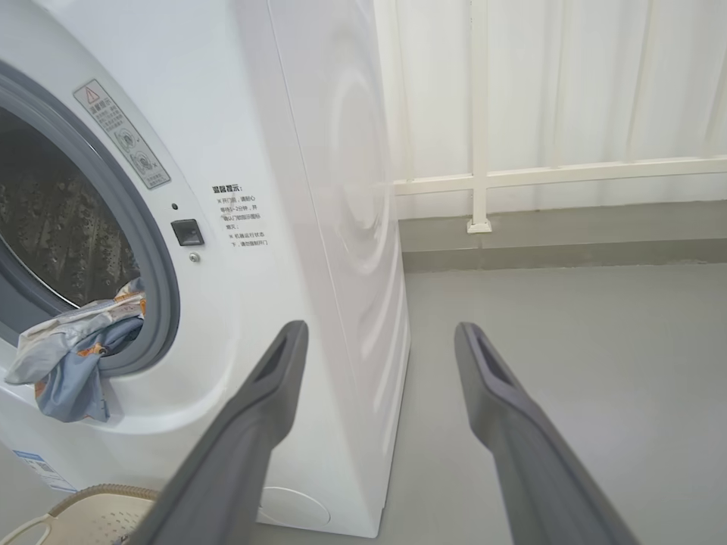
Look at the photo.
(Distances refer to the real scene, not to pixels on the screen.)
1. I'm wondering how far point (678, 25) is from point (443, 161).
approximately 0.638m
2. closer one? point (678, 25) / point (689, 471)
point (689, 471)
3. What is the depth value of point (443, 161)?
approximately 1.167m
